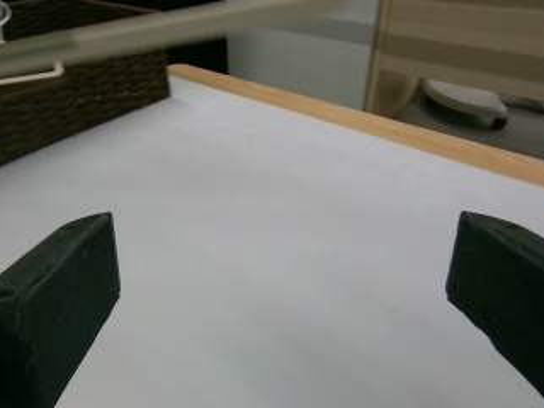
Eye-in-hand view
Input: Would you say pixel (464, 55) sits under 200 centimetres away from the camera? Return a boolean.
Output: True
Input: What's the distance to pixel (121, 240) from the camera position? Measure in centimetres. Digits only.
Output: 31.2
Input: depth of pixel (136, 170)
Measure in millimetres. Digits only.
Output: 397
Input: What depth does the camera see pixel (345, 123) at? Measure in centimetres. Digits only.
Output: 52.3
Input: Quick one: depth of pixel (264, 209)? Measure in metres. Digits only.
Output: 0.345
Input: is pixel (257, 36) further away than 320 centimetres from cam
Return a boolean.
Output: False
